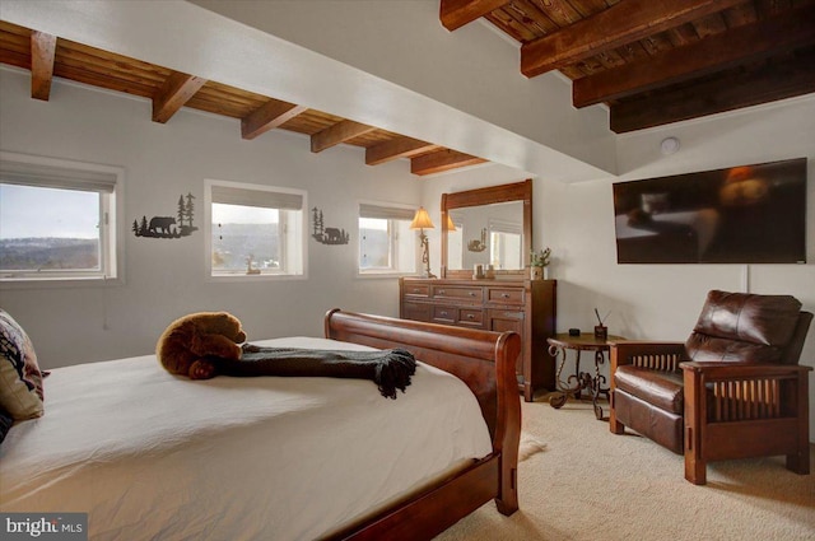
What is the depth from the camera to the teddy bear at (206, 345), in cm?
182.3
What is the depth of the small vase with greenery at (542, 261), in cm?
410.5
